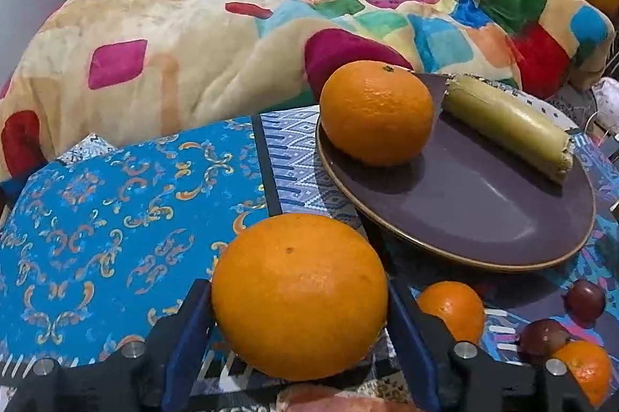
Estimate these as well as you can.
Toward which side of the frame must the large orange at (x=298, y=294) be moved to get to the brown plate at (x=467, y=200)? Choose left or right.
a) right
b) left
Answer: a) right
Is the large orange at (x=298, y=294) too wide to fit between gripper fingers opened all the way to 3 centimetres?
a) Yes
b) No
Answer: a) Yes
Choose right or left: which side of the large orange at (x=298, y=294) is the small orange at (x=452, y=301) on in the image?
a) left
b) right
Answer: b) right
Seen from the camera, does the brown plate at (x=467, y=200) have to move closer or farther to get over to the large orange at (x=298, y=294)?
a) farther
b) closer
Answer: b) closer
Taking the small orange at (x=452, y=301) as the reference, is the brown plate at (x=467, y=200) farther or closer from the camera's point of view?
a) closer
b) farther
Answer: b) farther
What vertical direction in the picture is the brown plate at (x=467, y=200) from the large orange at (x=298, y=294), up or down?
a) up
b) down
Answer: a) up
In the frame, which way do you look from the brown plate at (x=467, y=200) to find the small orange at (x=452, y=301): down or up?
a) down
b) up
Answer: a) down
